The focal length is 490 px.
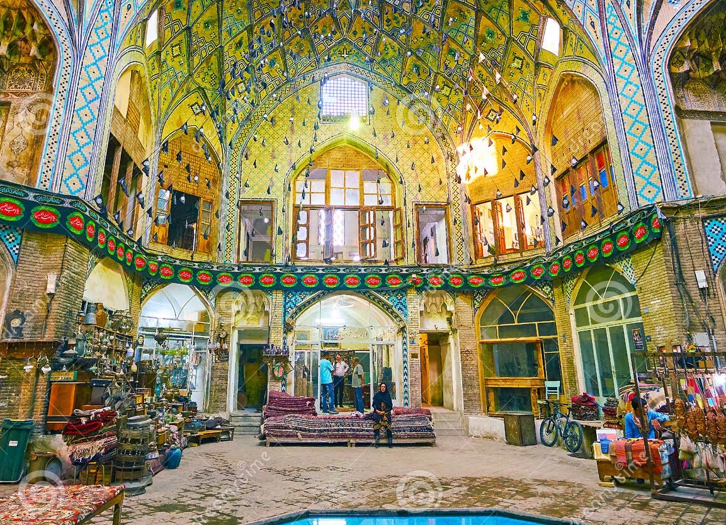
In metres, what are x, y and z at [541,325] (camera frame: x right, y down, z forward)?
(5.68, 1.98, 16.61)

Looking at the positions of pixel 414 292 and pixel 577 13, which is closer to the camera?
pixel 577 13

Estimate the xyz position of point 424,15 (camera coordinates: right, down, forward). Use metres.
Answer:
(2.27, -9.30, 18.07)

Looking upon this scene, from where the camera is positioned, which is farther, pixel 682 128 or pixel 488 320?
pixel 488 320

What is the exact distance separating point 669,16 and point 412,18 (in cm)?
885

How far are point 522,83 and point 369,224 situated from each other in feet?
24.0

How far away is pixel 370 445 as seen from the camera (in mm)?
12693

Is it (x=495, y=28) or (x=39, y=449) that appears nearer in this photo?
(x=39, y=449)

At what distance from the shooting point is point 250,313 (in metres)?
17.5

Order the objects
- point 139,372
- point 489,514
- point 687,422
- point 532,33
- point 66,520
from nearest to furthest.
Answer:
1. point 66,520
2. point 489,514
3. point 687,422
4. point 139,372
5. point 532,33

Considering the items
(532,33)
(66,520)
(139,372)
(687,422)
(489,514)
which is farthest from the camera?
(532,33)

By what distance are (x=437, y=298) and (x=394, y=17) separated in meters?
10.9

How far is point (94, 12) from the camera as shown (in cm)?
1098

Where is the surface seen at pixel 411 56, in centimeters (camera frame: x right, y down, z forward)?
(192, -827, 1940)

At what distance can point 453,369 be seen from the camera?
17939mm

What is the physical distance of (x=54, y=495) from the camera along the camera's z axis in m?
4.50

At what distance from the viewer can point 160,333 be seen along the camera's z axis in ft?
50.1

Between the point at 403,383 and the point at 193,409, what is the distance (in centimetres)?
698

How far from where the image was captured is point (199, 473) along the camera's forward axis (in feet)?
28.5

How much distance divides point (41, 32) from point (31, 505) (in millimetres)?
10585

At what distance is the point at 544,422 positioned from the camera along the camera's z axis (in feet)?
45.3

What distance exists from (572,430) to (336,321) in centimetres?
876

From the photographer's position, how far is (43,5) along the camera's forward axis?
1016cm
